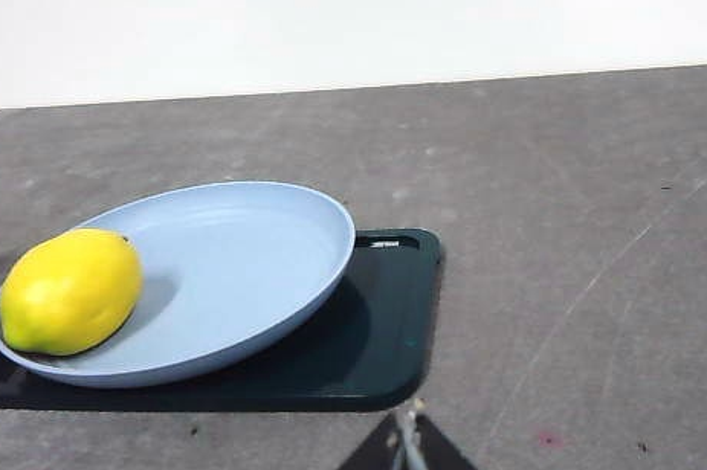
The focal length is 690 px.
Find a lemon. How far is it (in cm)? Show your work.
Pixel: (67, 293)
Opposite edges: (70, 231), (70, 353)
Size in the image = 353 - 231 = 122 px
Actual size ≈ 6.5 cm
Depth = focal length × actual size / size in the image = 690 × 6.5 / 122 = 36.8 cm
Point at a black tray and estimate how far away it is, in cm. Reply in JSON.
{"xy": [356, 357], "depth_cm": 34.1}
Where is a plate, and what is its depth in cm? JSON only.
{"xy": [245, 258], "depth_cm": 42.5}
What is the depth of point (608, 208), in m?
0.46
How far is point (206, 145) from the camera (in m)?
0.64
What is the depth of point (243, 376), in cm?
33.6
